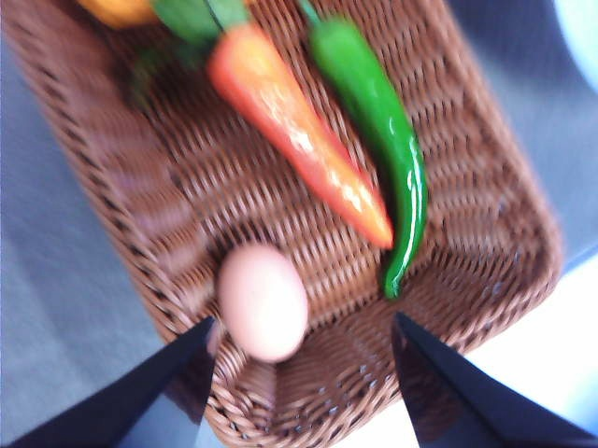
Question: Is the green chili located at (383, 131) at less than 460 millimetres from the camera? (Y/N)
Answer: Y.

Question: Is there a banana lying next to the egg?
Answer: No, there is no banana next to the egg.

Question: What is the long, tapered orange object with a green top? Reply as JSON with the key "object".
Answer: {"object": "carrot"}

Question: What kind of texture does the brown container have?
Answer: It has a woven, wicker-like texture.

